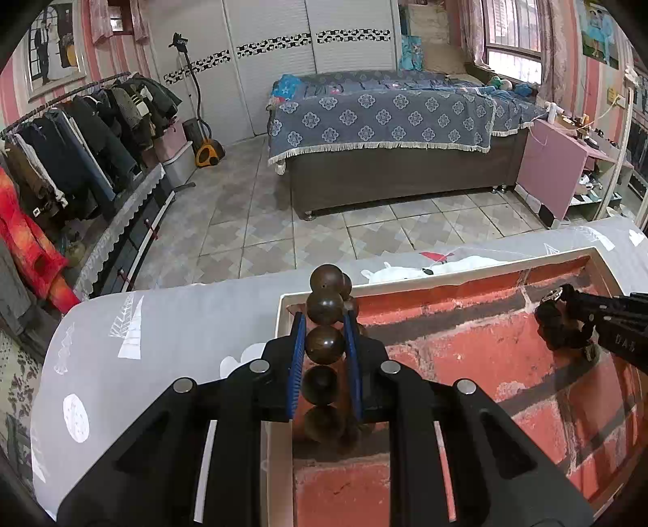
The spot at <478, 378> is how far from the spot at <403, 140>? Measure in feet. Tell me briefly.
approx 4.2 ft
So how far away from us is the spot at <403, 140> in this picture? Measure in feet. Answer in a sentence.
The camera is 3.8 ft from the spot at <403, 140>.
which of the spot at <121, 228> and the spot at <192, 104> does the camera see from farther away
Tell me briefly.
Farther: the spot at <192, 104>
Please estimate how far the spot at <121, 228> lies from the spot at <398, 249>. Measure in feet. Tell me briefly.
approx 5.7 ft
